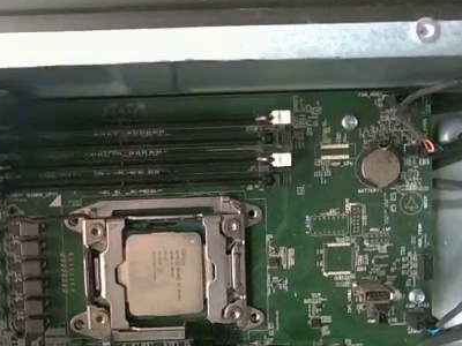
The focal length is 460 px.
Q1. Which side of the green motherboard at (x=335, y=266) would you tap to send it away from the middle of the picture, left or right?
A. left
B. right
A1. A

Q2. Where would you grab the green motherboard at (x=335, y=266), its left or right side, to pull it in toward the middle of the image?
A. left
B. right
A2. A

